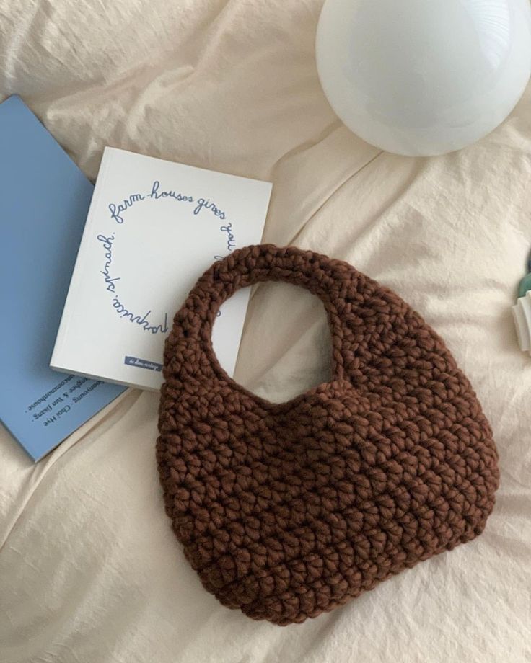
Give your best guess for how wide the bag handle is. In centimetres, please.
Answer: The span of the bag handle from edge to edge is 15.3 centimeters.
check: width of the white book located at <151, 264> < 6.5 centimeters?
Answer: No.
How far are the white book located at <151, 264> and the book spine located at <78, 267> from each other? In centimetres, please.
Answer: From the white book located at <151, 264> to the book spine located at <78, 267> it is 6.2 centimeters.
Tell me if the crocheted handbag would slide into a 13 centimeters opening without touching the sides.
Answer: No.
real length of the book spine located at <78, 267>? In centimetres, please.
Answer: Taking its longest dimension, the book spine located at <78, 267> measures about 18.9 centimeters.
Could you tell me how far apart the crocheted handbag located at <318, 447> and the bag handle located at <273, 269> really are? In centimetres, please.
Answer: The direct distance between the crocheted handbag located at <318, 447> and the bag handle located at <273, 269> works out to 15.3 centimeters.
